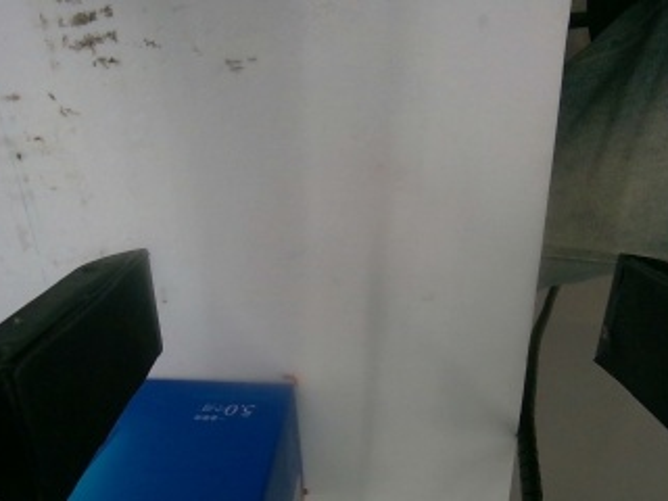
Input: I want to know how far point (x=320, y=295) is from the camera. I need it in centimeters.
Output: 26.9 cm
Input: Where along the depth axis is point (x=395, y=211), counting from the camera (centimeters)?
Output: 24.9 cm
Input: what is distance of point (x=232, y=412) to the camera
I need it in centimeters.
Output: 26.7 cm
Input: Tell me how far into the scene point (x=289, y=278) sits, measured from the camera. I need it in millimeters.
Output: 267 mm
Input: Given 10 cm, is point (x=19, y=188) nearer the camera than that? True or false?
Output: false
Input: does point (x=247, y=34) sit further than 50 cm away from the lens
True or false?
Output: false
